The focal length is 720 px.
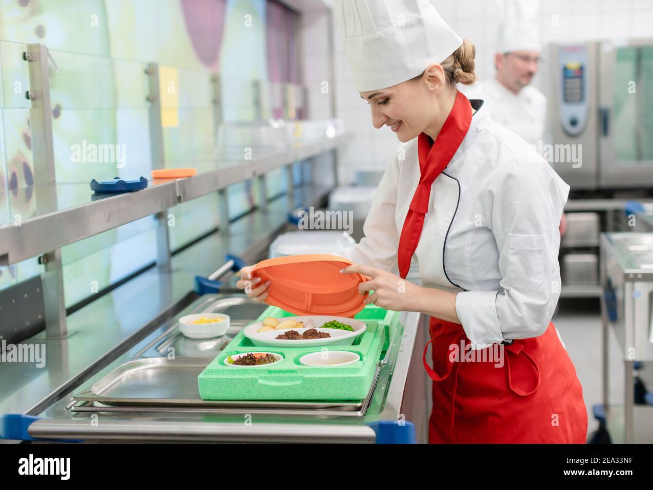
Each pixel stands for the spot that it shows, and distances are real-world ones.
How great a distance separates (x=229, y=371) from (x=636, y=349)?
180 centimetres

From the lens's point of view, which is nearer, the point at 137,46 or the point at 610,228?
the point at 137,46

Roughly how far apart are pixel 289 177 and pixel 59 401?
136 inches

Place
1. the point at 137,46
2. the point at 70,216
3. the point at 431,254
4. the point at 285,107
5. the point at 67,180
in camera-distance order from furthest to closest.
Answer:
the point at 285,107
the point at 137,46
the point at 67,180
the point at 431,254
the point at 70,216

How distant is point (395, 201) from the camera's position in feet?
5.85

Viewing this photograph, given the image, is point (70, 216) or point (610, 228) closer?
point (70, 216)

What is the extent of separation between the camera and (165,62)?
292 cm

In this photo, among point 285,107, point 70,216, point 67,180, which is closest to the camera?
point 70,216

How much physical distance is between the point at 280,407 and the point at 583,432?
75 centimetres

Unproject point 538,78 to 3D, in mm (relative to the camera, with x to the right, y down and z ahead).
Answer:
(1571, -1236, 5315)

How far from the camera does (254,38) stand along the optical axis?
14.0 ft

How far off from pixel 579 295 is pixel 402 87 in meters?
3.96

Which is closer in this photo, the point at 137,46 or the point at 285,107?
the point at 137,46

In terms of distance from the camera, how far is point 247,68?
4.15 metres

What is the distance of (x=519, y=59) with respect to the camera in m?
4.05

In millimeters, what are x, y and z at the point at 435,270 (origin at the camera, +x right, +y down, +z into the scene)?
(242, 55, 1587)

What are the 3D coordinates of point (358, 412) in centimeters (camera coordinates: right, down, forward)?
(6, 32, 139)

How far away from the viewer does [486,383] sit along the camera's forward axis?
162 cm

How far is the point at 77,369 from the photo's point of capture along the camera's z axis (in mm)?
1675

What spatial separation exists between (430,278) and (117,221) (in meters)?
0.69

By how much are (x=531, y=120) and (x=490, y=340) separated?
301 cm

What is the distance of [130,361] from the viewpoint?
1.73 m

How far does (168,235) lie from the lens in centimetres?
273
